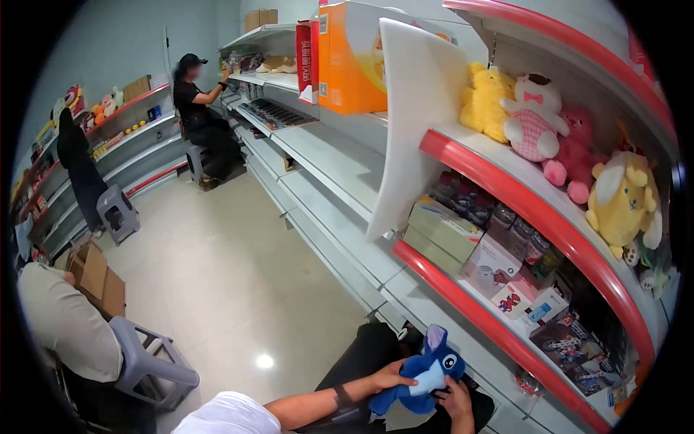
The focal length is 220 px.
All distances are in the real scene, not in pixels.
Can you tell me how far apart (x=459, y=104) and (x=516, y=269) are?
1.337 feet

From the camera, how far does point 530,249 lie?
0.41 metres

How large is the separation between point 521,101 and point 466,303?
0.52 meters

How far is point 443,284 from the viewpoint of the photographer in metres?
0.53

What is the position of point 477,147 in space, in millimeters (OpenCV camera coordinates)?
(236, -124, 340)

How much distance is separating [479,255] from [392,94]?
1.301 ft

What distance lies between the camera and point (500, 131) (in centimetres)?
38.1

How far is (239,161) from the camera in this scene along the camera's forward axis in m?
2.03

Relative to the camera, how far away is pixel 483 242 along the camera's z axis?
434mm

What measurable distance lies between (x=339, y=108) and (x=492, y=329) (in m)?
0.66

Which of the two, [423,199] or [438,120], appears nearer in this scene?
[438,120]

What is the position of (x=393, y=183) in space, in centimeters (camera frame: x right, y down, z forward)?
(9.0, -6.5, 42.9)

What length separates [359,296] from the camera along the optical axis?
1.09 meters

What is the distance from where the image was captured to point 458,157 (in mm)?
359

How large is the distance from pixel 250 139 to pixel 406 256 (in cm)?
168.6

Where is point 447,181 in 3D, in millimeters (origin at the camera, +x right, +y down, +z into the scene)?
(259, -88, 526)

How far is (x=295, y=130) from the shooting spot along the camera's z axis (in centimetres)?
109.8

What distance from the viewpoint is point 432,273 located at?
55.0 cm

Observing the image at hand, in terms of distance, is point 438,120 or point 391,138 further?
point 438,120

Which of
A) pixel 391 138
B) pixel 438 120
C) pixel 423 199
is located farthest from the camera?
pixel 423 199

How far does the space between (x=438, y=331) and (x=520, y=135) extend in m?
0.52

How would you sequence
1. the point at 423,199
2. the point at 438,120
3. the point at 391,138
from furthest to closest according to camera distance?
the point at 423,199 → the point at 438,120 → the point at 391,138
